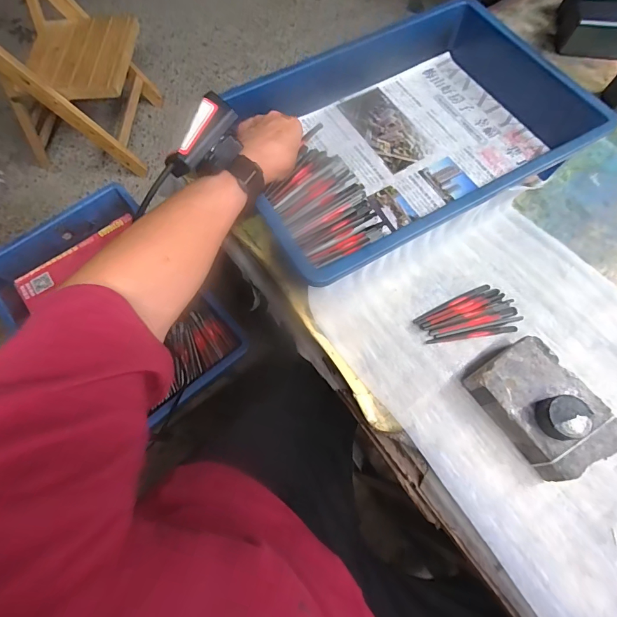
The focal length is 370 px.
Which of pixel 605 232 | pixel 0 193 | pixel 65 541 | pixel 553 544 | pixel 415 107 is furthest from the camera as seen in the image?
pixel 0 193

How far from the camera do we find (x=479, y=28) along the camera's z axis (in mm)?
550

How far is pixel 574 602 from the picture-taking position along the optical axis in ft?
1.09

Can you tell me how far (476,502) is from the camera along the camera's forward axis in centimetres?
35.2

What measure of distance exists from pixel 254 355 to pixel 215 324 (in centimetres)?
23.5

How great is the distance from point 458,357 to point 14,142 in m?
1.46

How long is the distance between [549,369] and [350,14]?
1622mm

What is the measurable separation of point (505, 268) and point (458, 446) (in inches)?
8.72

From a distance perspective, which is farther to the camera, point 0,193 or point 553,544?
point 0,193

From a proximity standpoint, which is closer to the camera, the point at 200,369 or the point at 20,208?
the point at 200,369

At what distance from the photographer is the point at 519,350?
1.268ft

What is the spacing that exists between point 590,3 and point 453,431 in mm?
694

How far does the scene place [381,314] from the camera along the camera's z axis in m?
0.44

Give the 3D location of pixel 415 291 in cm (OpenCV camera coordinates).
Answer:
(12.6, -2.1, 45.0)

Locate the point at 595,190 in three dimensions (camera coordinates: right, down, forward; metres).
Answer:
(0.382, -0.158, 0.521)

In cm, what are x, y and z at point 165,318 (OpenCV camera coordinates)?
(-11.1, 0.8, 28.1)

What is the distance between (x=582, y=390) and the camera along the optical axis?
0.37 metres

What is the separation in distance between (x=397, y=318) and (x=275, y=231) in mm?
172

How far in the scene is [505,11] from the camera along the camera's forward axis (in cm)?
64.6

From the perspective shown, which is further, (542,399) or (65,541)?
(542,399)

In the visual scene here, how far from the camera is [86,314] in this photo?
212mm

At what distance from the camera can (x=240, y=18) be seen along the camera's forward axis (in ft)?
4.64

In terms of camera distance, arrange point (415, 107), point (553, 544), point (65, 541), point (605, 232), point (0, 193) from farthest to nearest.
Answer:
point (0, 193) > point (415, 107) > point (605, 232) > point (553, 544) > point (65, 541)
